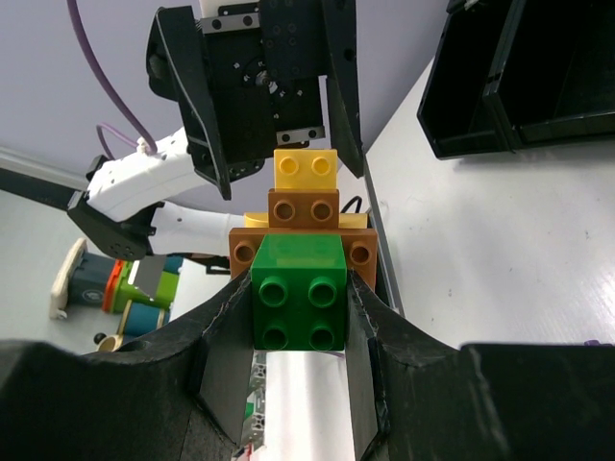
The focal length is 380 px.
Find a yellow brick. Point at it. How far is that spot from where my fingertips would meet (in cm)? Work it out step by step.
Where the fingertips would meet: pixel (301, 275), depth ≈ 14.9 cm
Yellow brick: pixel (302, 168), depth ≈ 18.4 cm
Ahead = object depth - fingertip depth = 18.4 - 14.9 = 3.5 cm
Right of the fingertips ≈ -0.1 cm
Down from the fingertips ≈ -4.8 cm
Total distance = sqrt(ahead^2 + right^2 + down^2) = sqrt(3.5^2 + (-0.1)^2 + (-4.8)^2) = 5.9 cm
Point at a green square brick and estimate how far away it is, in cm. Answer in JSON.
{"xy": [298, 273], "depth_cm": 12.2}
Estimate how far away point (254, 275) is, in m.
0.12
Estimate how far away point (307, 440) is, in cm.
65.3
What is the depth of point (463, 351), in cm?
3.5
